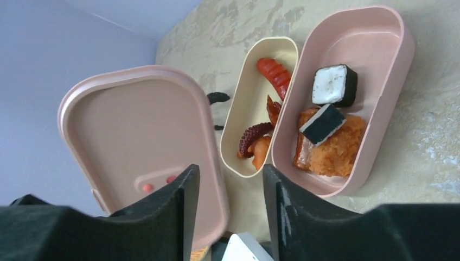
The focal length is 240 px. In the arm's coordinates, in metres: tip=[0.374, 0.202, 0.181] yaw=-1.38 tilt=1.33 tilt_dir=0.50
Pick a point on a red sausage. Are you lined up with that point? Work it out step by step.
Red sausage: pixel (276, 73)
Going straight down, the gripper lands at: (354, 193)
Offset right in the image ≈ -0.053 m
Offset up in the image ≈ 0.157 m
Image right, in the arm's axes = (cos(yaw), sin(yaw)) = (cos(-1.38), sin(-1.38)) = (0.190, -0.982)
Image up, in the arm's axes = (-sin(yaw), cos(yaw)) = (0.982, 0.190)
Move = offset right * image right + offset up * image up = -0.053 * (0.190, -0.982) + 0.157 * (0.982, 0.190) = (0.144, 0.082) m
New position = tip + move = (0.374, 0.202) + (0.144, 0.082) = (0.518, 0.284) m
Length of the move = sqrt(0.144^2 + 0.082^2) = 0.166 m
Lined up (within 0.02 m)? 0.166 >= 0.02, so no
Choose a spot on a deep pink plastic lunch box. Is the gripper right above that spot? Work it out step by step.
Deep pink plastic lunch box: pixel (369, 43)
Going straight down, the gripper lands at: (354, 193)
Offset right in the image ≈ 0.052 m
Offset up in the image ≈ 0.151 m
Image right, in the arm's axes = (cos(yaw), sin(yaw)) = (cos(-1.38), sin(-1.38)) = (0.190, -0.982)
Image up, in the arm's axes = (-sin(yaw), cos(yaw)) = (0.982, 0.190)
Move = offset right * image right + offset up * image up = 0.052 * (0.190, -0.982) + 0.151 * (0.982, 0.190) = (0.158, -0.022) m
New position = tip + move = (0.374, 0.202) + (0.158, -0.022) = (0.532, 0.180) m
Length of the move = sqrt(0.158^2 + (-0.022)^2) = 0.160 m
Lined up (within 0.02 m)? 0.160 >= 0.02, so no
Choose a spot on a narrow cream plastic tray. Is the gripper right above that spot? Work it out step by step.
Narrow cream plastic tray: pixel (244, 113)
Going straight down, the gripper lands at: (354, 193)
Offset right in the image ≈ -0.131 m
Offset up in the image ≈ 0.131 m
Image right, in the arm's axes = (cos(yaw), sin(yaw)) = (cos(-1.38), sin(-1.38)) = (0.190, -0.982)
Image up, in the arm's axes = (-sin(yaw), cos(yaw)) = (0.982, 0.190)
Move = offset right * image right + offset up * image up = -0.131 * (0.190, -0.982) + 0.131 * (0.982, 0.190) = (0.104, 0.154) m
New position = tip + move = (0.374, 0.202) + (0.104, 0.154) = (0.478, 0.356) m
Length of the move = sqrt(0.104^2 + 0.154^2) = 0.186 m
Lined up (within 0.02 m)? 0.186 >= 0.02, so no
